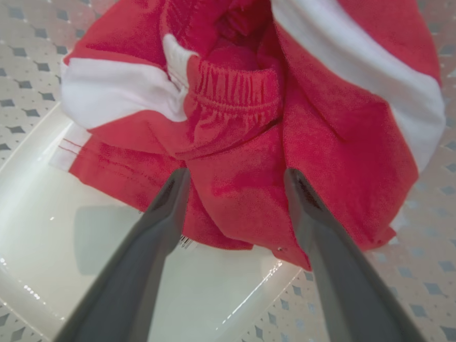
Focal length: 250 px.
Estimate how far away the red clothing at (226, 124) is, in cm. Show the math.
Real span: about 17.1 cm
Opposite edges: (74, 124), (445, 124)
Span in pixels = 445 - 74 = 371 px
Depth = focal length * real span / span in pixels = 250 * 17.1 / 371 = 11.5 cm
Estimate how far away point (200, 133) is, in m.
0.121
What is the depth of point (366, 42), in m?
0.084
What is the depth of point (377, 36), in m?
0.085
